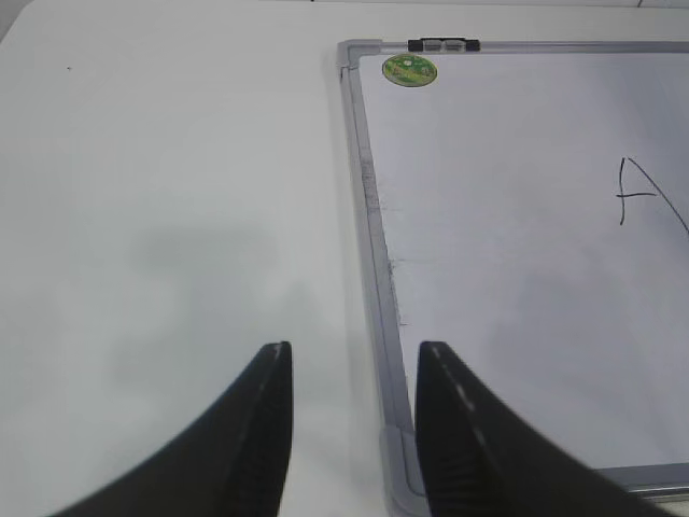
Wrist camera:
(1) From where this photo was taken, how far away is point (210, 489) in centimeters? A rough figure will do.
Solution: 7 cm
(2) Depth-wise, which is further back, point (197, 98) or point (157, 200)?
Solution: Point (197, 98)
(3) Need depth of point (179, 134) from the camera. Use centimeters. A rough figure will do.
Solution: 46 cm
(4) Give the 3D distance separating point (210, 489) and point (425, 259). Use centimeters. A rough figure will do.
Solution: 33 cm
